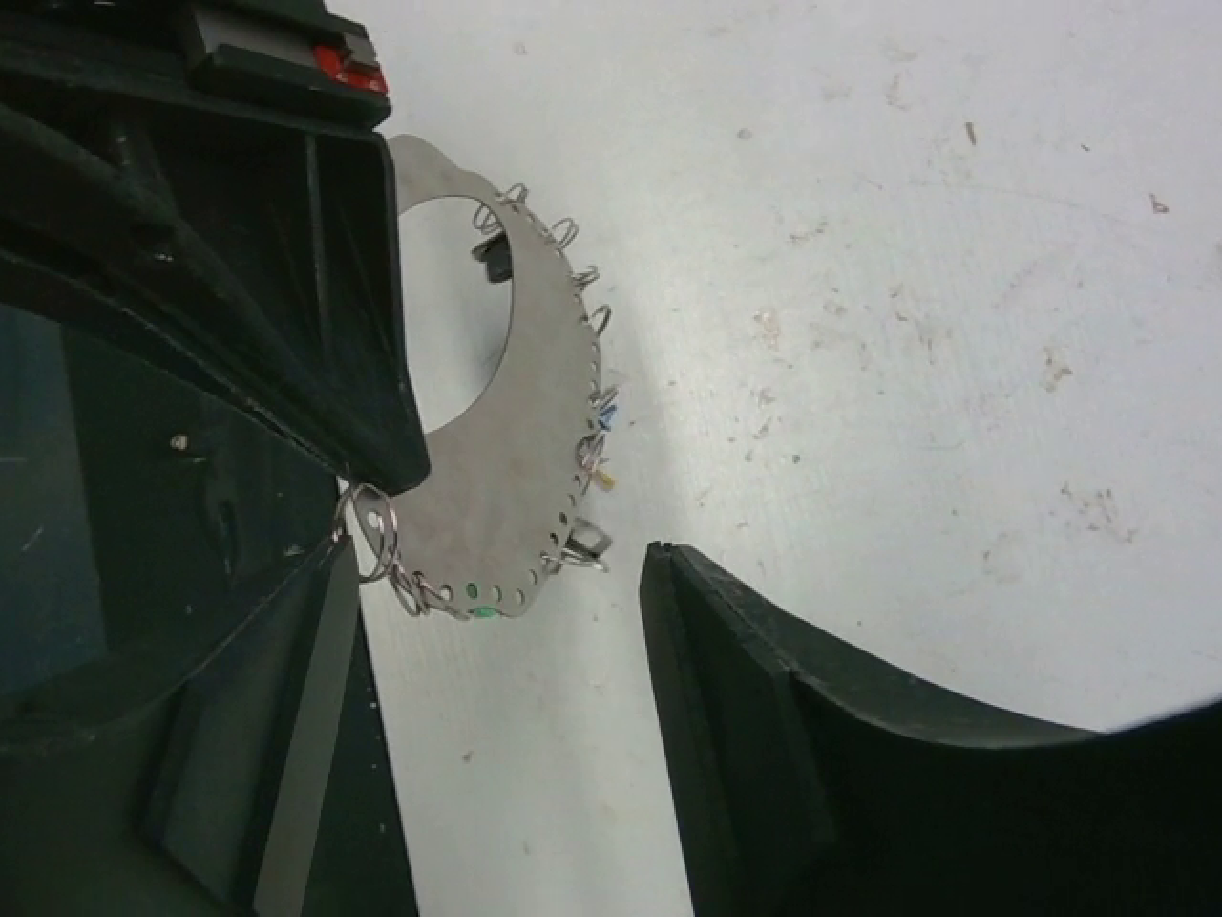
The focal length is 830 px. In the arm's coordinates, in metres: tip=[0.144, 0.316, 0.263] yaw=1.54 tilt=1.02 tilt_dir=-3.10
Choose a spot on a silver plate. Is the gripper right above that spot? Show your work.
Silver plate: pixel (487, 516)
Going straight down, the gripper lands at: (533, 565)
Offset right in the image ≈ -0.011 m
Offset up in the image ≈ 0.013 m
Image right, in the arm's axes = (cos(yaw), sin(yaw)) = (cos(1.54), sin(1.54)) = (0.031, 1.000)
Image up, in the arm's axes = (-sin(yaw), cos(yaw)) = (-1.000, 0.031)
Move = offset right · image right + offset up · image up = -0.011 · (0.031, 1.000) + 0.013 · (-1.000, 0.031) = (-0.013, -0.011) m
Target = tip + move = (0.144, 0.316) + (-0.013, -0.011) = (0.131, 0.305) m
Length of the move = √((-0.013)² + (-0.011)²) = 0.017 m
Lined up (within 0.02 m)? 0.017 < 0.02, so yes
